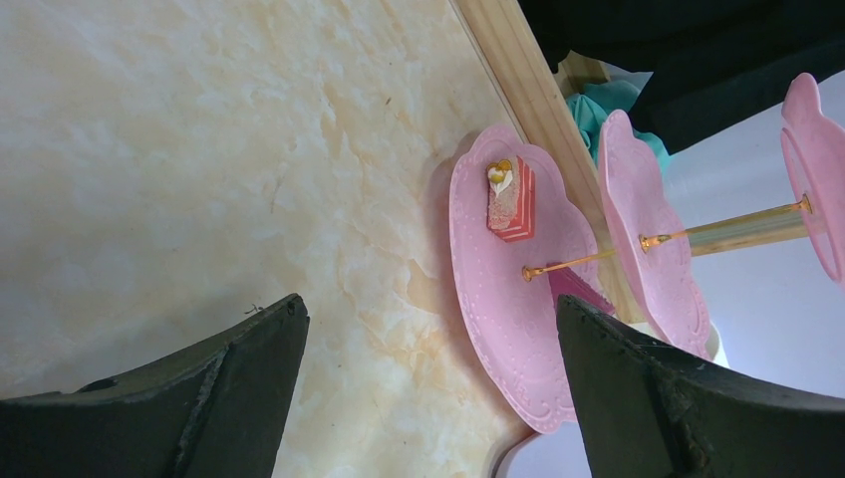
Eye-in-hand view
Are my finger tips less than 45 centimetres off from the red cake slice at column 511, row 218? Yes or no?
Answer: Yes.
